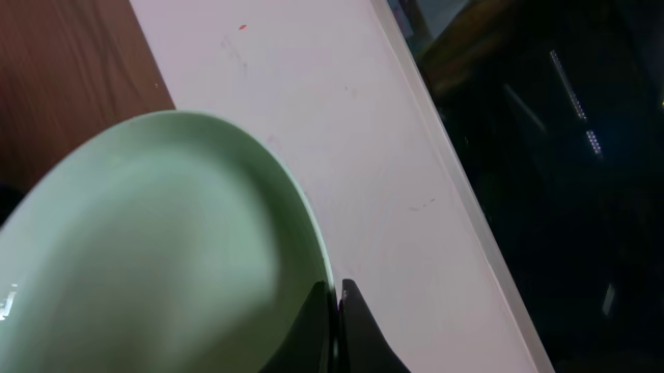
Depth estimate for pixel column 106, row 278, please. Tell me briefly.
It's roughly 5.6 in from the lens.
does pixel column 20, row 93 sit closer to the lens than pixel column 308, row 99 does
yes
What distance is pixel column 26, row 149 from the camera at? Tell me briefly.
Its depth is about 12.7 in.
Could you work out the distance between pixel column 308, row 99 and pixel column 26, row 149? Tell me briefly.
It's about 13.2 in.
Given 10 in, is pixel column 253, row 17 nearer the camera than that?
no
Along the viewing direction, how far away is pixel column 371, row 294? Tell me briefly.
The depth is 19.8 in.
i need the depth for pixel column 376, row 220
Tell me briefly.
Close to 19.6 in.
